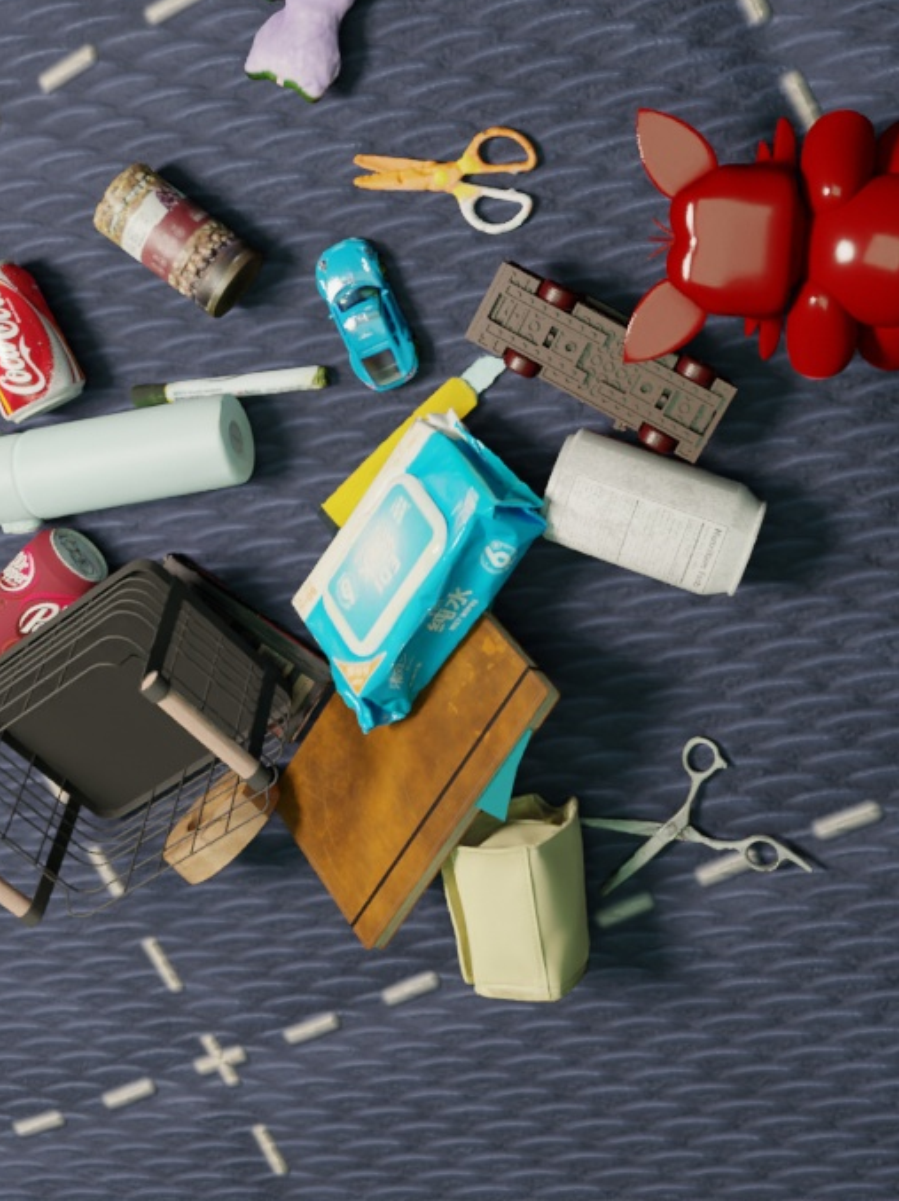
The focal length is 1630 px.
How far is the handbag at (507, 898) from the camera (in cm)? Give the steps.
Opposite edges: (525, 795), (525, 1002)
Actual size ≈ 14.6 cm
Size in pixels = 1002 − 795 = 207 px
Distance = focal length × actual size ÷ size in pixels = 1630 × 14.6 ÷ 207 = 115.0 cm
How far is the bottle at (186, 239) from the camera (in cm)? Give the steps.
Opposite edges: (107, 187), (243, 290)
Actual size ≈ 11.7 cm
Size in pixels = √((243 − 107)² + (290 − 187)²) = 171 px
Distance = focal length × actual size ÷ size in pixels = 1630 × 11.7 ÷ 171 = 111.5 cm
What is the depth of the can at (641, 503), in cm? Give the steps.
Opposite edges: (548, 478), (752, 550)
Actual size ≈ 14.3 cm
Size in pixels = √((752 − 548)² + (550 − 478)²) = 216 px
Distance = focal length × actual size ÷ size in pixels = 1630 × 14.3 ÷ 216 = 107.9 cm
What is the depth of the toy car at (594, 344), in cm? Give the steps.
Opposite edges: (484, 296), (716, 428)
Actual size ≈ 17.5 cm
Size in pixels = √((716 − 484)² + (428 − 296)²) = 267 px
Distance = focal length × actual size ÷ size in pixels = 1630 × 17.5 ÷ 267 = 106.8 cm
